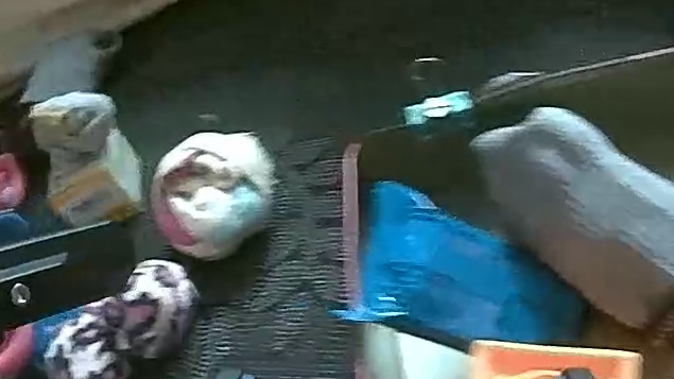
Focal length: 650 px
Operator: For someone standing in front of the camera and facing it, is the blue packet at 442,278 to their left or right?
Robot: left
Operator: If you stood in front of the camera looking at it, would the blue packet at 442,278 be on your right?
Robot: no
